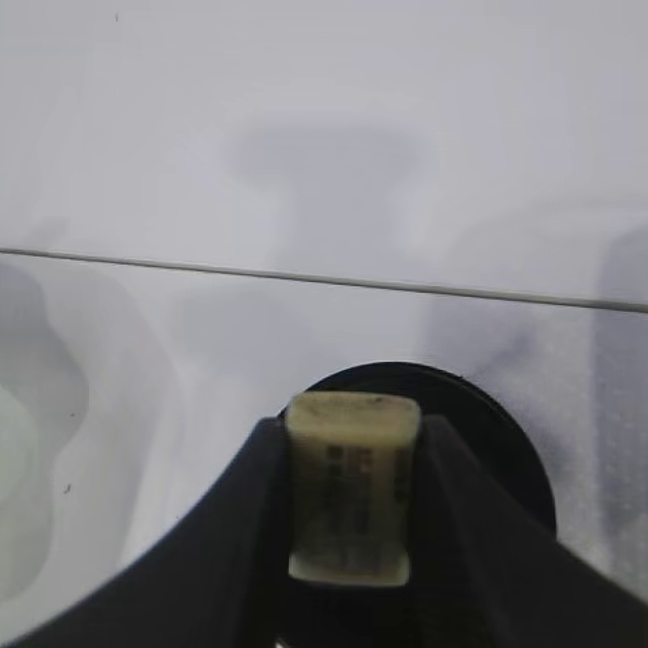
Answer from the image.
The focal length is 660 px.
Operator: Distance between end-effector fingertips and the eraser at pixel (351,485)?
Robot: 1.4 cm, roughly.
